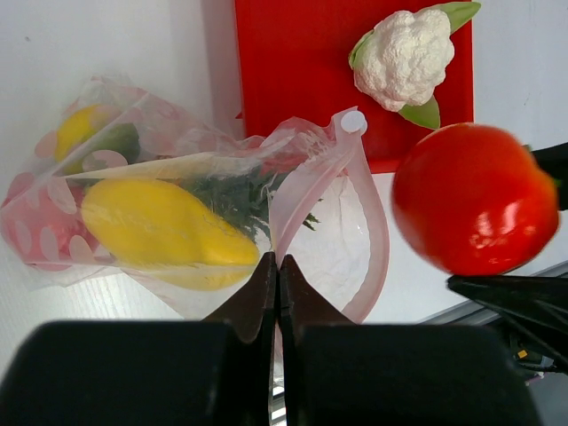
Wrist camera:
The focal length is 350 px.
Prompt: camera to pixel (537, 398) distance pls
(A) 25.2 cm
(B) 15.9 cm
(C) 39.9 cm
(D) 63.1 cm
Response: (D) 63.1 cm

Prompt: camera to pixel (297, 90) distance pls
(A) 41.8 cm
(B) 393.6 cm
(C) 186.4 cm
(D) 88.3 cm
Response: (A) 41.8 cm

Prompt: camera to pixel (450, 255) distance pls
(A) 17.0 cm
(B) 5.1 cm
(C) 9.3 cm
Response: (A) 17.0 cm

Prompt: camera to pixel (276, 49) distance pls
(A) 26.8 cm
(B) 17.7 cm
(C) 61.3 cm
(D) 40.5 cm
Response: (D) 40.5 cm

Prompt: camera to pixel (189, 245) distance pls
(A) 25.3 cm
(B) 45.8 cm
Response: (A) 25.3 cm

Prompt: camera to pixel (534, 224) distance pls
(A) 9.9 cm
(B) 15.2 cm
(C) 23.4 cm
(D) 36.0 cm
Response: (B) 15.2 cm

